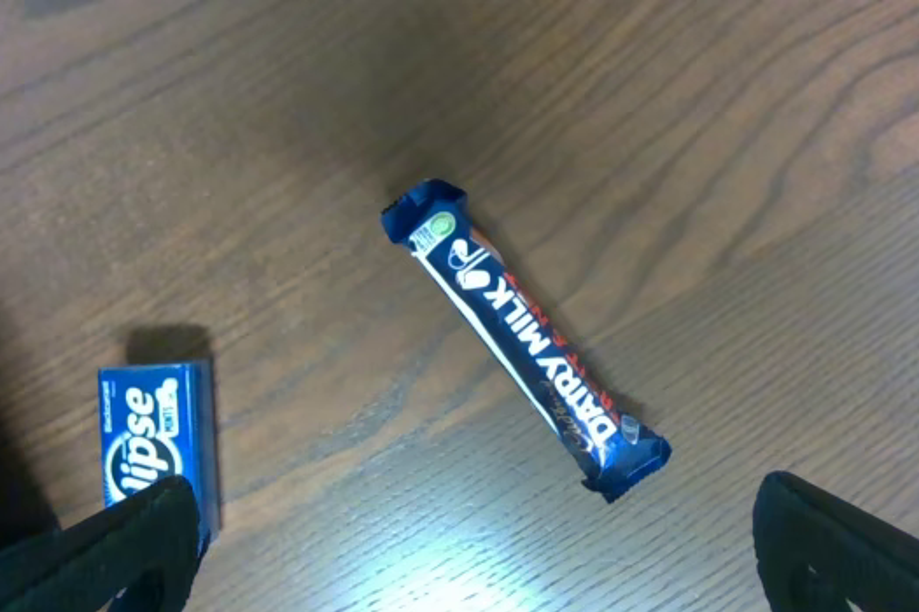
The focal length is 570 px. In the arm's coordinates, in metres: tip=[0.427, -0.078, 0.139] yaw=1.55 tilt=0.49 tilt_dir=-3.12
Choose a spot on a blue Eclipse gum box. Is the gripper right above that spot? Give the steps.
Blue Eclipse gum box: pixel (154, 396)
Spot straight below the gripper: (476, 414)
Offset right in the picture ≈ -0.127 m
Offset up in the picture ≈ 0.008 m
Picture right, in the arm's axes = (cos(yaw), sin(yaw)) = (cos(1.55), sin(1.55)) = (0.021, 1.000)
Picture up, in the arm's axes = (-sin(yaw), cos(yaw)) = (-1.000, 0.021)
Move = offset right * picture right + offset up * picture up = -0.127 * (0.021, 1.000) + 0.008 * (-1.000, 0.021) = (-0.011, -0.127) m
Goal = tip + move = (0.427, -0.078) + (-0.011, -0.127) = (0.416, -0.205) m
Distance to move = sqrt((-0.011)^2 + (-0.127)^2) = 0.127 m
Lined up (within 0.02 m)? 0.127 >= 0.02, so no
